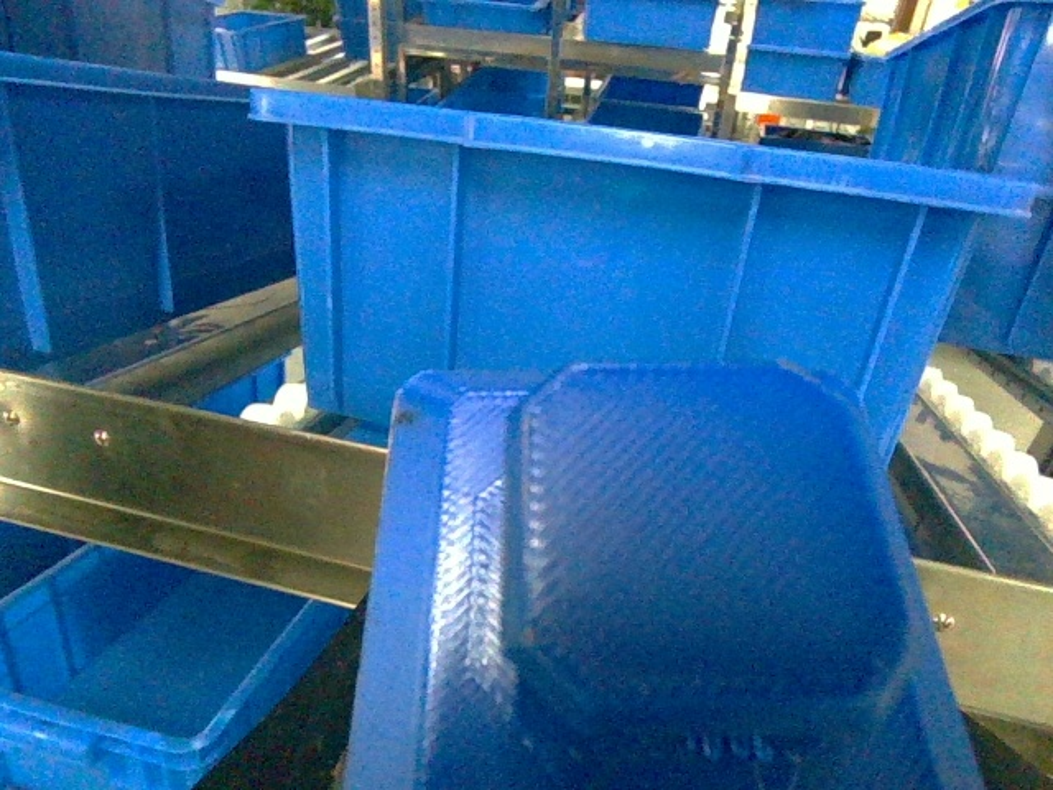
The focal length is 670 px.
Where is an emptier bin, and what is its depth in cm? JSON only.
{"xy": [448, 250], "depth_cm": 32.5}
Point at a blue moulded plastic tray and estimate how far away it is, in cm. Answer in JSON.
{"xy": [487, 542], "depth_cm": 7.4}
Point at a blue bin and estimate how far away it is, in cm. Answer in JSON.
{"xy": [148, 213], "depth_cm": 42.5}
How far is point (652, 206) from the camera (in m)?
0.296
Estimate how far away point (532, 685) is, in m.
0.066
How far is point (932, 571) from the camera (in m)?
0.265
